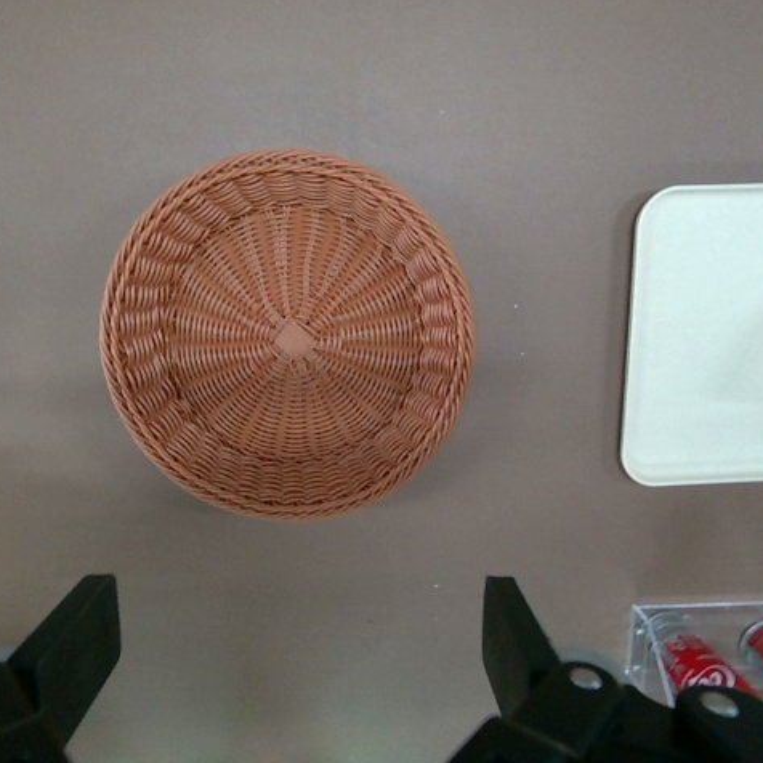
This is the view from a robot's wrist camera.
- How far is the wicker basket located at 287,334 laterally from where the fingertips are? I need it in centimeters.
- left: 4.0 centimeters
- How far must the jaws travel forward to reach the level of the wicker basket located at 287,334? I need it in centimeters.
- 37.6 centimeters
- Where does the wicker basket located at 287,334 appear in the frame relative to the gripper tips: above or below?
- above
